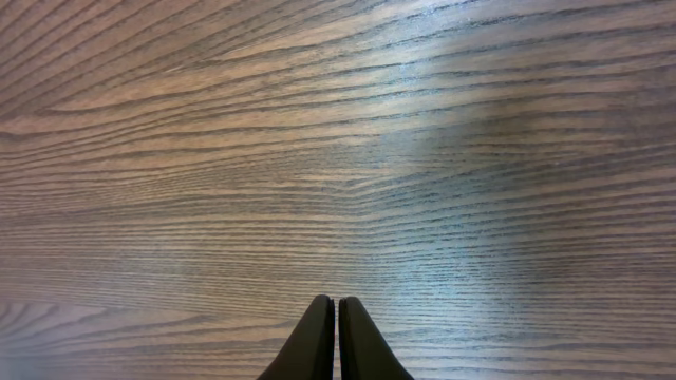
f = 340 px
**Question:** depth of the spot at column 121, row 348 relative to the spot at column 433, row 211, how much more
Answer in centimetres. Use a full sentence.
**Answer:** The spot at column 121, row 348 is more remote from the camera than the spot at column 433, row 211 by 14.2cm.

**Question:** Determine the distance from the spot at column 121, row 348 to the spot at column 599, row 250. Answer in centimetres. Use a full sentence.
**Answer:** Measured point to point, the spot at column 121, row 348 and the spot at column 599, row 250 are 36.4cm apart.

**Question:** Can you tell how far the spot at column 541, row 208 is from the camera in centimetres? Use a full sentence.
**Answer:** The z-distance from the camera to the spot at column 541, row 208 is 14.7cm.

**Question:** Compare the depth of the spot at column 397, row 292 and the spot at column 599, row 250. Which is farther? Use a full sentence.
**Answer:** Comparing the spot at column 397, row 292 with the spot at column 599, row 250, the object at greater depth is the spot at column 397, row 292.

**Question:** camera to the spot at column 430, row 307 distance pls
Answer in centimetres. Use a full sentence.
**Answer:** The picture puts the spot at column 430, row 307 at a depth of 18.3cm.

